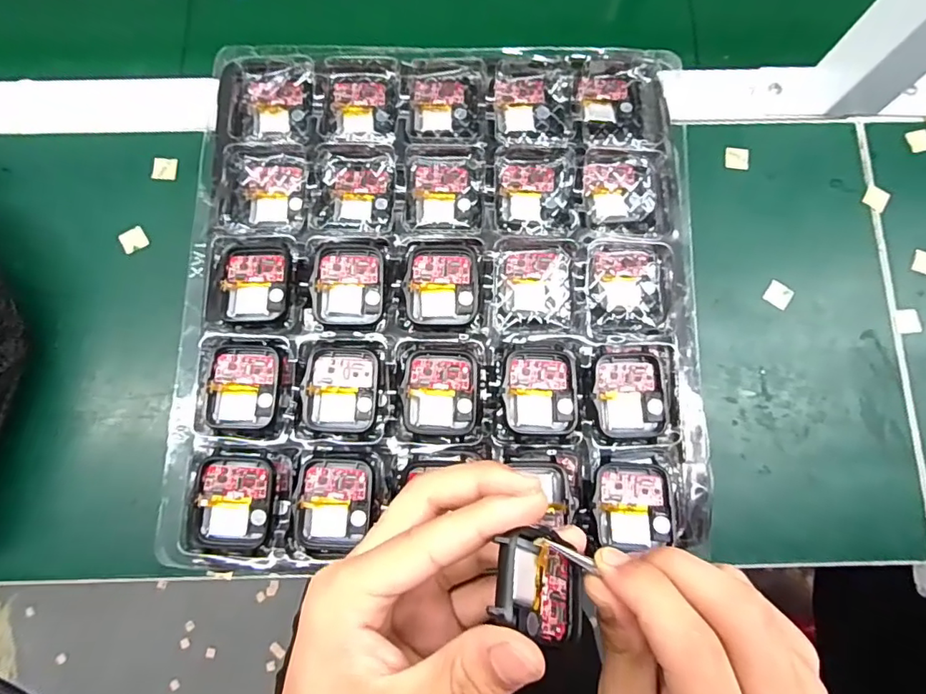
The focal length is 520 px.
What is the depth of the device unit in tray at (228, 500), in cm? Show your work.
Edge pixels: (235, 458), (235, 552)
True span ≈ 4.6 cm
Apparent span = 552 - 458 = 94 px
Distance = focal length * true span / apparent span = 520 * 4.6 / 94 = 25.4 cm
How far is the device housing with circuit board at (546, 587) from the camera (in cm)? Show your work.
Edge pixels: (540, 526), (540, 646)
True span ≈ 4.4 cm
Apparent span = 646 - 526 = 120 px
Distance = focal length * true span / apparent span = 520 * 4.4 / 120 = 19.1 cm
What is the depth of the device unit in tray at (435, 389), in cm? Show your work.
Edge pixels: (439, 354), (439, 435)
True span ≈ 4.2 cm
Apparent span = 435 - 354 = 81 px
Distance = focal length * true span / apparent span = 520 * 4.2 / 81 = 27.0 cm
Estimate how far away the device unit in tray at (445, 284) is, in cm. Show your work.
Edge pixels: (440, 243), (440, 325)
True span ≈ 4.4 cm
Apparent span = 325 - 243 = 82 px
Distance = focal length * true span / apparent span = 520 * 4.4 / 82 = 27.9 cm
